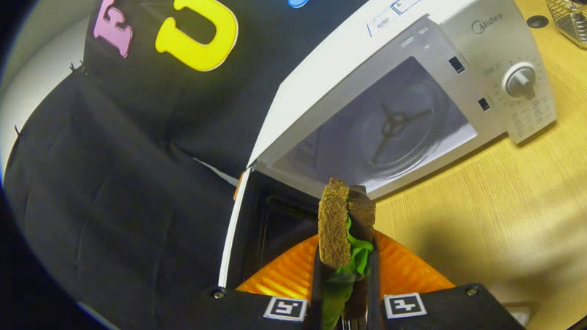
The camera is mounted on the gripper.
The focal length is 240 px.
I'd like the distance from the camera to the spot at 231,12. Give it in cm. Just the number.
54.7
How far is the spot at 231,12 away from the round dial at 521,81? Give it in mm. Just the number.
716
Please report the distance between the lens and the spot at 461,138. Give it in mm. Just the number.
269
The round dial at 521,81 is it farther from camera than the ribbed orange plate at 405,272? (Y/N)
Y
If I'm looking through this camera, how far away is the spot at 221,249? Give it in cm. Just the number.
95.4
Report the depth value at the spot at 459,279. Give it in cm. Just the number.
22.5
